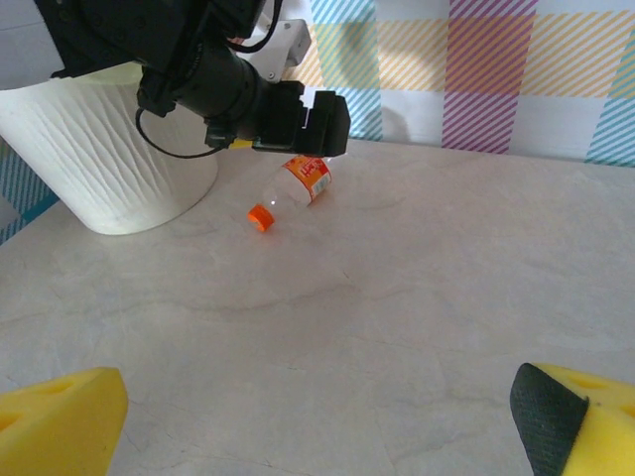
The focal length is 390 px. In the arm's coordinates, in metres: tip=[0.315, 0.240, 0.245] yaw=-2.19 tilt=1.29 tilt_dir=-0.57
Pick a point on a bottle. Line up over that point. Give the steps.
Bottle: at (299, 182)
Spot straight below the gripper: below the picture
Gap right in the picture ≈ -0.051 m
Gap up in the picture ≈ 0.351 m
Picture right, in the arm's axes = (cos(yaw), sin(yaw)) = (cos(-2.19), sin(-2.19)) = (-0.580, -0.814)
Picture up, in the arm's axes = (-sin(yaw), cos(yaw)) = (0.814, -0.580)
Move = gap right * picture right + gap up * picture up = -0.051 * (-0.580, -0.814) + 0.351 * (0.814, -0.580) = (0.315, -0.162) m
New position = tip + move = (0.315, 0.240) + (0.315, -0.162) = (0.630, 0.078) m
Distance to move = sqrt(0.315^2 + (-0.162)^2) = 0.354 m
Lined up already (within 0.02 m)? 0.354 >= 0.02, so no
